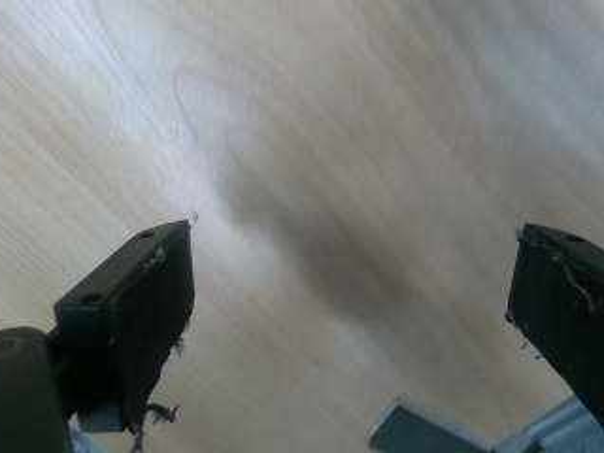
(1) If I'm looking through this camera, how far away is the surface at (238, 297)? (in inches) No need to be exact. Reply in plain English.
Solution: The range from the camera to the surface at (238, 297) is 6 in.
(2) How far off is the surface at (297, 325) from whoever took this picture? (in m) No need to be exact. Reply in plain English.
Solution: Looking through the camera, the surface at (297, 325) is about 0.14 m away.
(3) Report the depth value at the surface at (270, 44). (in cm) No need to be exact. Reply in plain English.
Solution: Measured from the camera, the surface at (270, 44) is 12 cm away.
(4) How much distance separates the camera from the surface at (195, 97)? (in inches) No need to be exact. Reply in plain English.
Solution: The surface at (195, 97) appears at a camera distance of 5 in.
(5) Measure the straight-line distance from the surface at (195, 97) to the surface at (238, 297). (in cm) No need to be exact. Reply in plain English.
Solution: A straight line from the surface at (195, 97) to the surface at (238, 297) would be 7 cm long.
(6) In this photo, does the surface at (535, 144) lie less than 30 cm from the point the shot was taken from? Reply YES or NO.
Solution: YES
